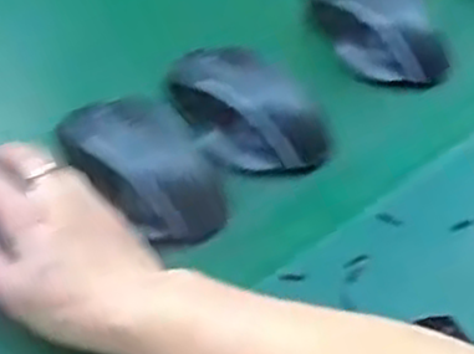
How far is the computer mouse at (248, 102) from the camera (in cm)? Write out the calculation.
Edge pixels: (176, 109), (319, 109)
Real size ≈ 8.8 cm
Size in pixels = 319 − 176 = 143 px
Focal length ≈ 970 px
Distance = focal length × real size / size in pixels = 970 × 8.8 / 143 = 59.7 cm
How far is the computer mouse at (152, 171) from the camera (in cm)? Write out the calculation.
Edge pixels: (84, 106), (215, 234)
Real size ≈ 10.6 cm
Size in pixels = √((215 − 84)² + (234 − 106)²) = 183 px
Distance = focal length × real size / size in pixels = 970 × 10.6 / 183 = 56.2 cm
